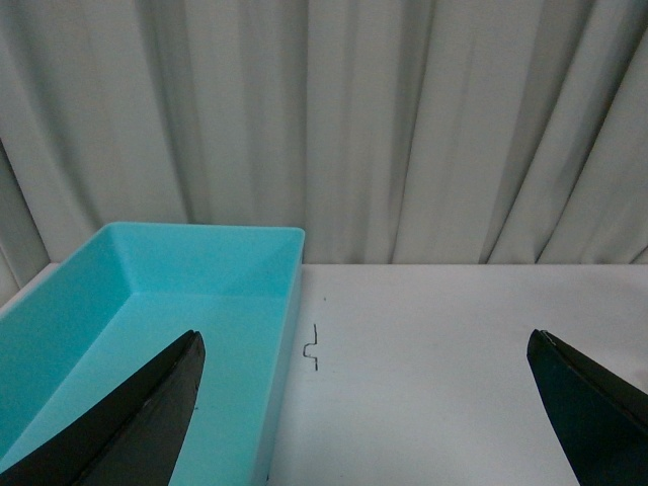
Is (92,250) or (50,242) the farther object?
(50,242)

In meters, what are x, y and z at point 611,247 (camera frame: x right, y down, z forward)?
(0.422, -0.002, 0.587)

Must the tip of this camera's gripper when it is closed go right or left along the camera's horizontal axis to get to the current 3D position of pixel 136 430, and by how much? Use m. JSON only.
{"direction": "left", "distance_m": 0.042}

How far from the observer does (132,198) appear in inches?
20.55

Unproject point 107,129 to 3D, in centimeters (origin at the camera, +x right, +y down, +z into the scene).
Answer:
(-26.0, -14.4, 48.3)

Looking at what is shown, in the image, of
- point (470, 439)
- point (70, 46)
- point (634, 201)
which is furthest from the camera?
point (634, 201)

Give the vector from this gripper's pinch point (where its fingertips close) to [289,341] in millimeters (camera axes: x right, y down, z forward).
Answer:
(-44, 72, 304)

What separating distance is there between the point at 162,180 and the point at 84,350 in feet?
0.711

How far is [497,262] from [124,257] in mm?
520

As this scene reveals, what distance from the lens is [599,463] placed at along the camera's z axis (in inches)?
3.10

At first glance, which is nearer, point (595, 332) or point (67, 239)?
point (595, 332)

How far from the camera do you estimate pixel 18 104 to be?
45.7 centimetres

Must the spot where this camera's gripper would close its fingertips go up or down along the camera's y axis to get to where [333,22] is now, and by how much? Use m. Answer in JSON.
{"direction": "up", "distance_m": 0.253}

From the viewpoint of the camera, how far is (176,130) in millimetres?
487

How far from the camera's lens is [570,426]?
0.282ft

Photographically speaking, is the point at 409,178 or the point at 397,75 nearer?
the point at 397,75

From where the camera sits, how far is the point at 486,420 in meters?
0.380

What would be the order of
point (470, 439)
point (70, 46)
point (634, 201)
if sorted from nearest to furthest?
point (470, 439) → point (70, 46) → point (634, 201)

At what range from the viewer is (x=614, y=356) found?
17.86 inches

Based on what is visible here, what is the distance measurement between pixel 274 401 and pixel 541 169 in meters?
0.427

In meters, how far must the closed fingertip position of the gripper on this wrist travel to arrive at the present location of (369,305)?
0.423

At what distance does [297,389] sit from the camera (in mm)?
405

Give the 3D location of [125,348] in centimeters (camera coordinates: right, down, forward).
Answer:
(-22.1, 11.1, 44.8)

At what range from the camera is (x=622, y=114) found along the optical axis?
463 millimetres

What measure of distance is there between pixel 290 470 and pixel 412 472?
103 mm

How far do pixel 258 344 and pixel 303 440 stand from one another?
12.7 cm

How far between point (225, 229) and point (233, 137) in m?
0.110
